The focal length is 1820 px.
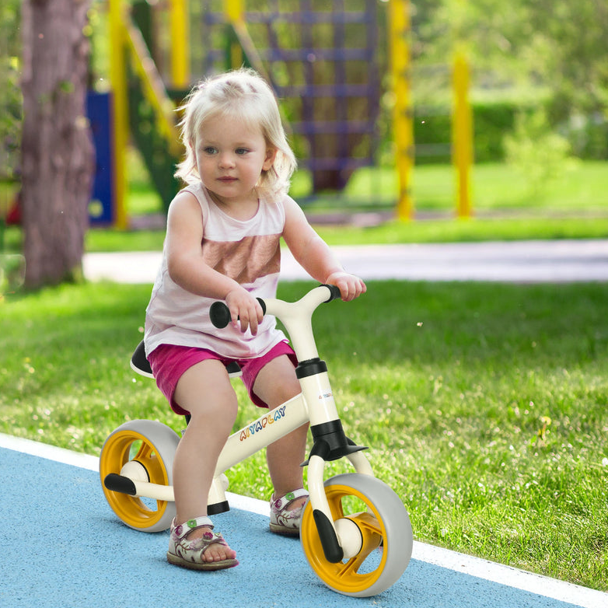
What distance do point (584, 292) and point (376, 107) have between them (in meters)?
14.8

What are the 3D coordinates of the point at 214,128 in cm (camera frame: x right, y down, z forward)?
(-24, -48, 497)

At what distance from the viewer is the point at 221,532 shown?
5.66 metres

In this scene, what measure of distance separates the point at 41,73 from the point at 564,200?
20192 millimetres

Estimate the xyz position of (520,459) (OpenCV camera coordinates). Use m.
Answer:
(0.80, 0.58, 6.75)

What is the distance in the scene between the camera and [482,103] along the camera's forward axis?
54.0m

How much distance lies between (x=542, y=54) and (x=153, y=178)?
6.43m

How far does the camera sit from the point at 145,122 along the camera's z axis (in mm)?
22364

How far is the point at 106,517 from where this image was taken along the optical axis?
19.6ft

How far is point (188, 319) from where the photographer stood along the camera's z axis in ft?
17.1

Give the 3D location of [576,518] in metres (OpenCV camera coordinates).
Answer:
(0.85, 0.67, 5.65)

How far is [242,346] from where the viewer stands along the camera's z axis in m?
5.19

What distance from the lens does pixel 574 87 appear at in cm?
2437

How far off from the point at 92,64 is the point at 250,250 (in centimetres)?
2532

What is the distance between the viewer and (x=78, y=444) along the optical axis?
742 centimetres

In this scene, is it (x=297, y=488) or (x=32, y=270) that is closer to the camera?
(x=297, y=488)

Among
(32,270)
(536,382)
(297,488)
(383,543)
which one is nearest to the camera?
(383,543)

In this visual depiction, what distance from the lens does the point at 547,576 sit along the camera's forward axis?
197 inches

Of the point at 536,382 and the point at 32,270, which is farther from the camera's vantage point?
the point at 32,270

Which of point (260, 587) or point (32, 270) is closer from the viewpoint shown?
point (260, 587)

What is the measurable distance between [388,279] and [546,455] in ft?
25.9

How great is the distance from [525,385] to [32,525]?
326 cm

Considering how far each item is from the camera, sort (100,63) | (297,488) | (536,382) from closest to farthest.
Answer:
(297,488) < (536,382) < (100,63)
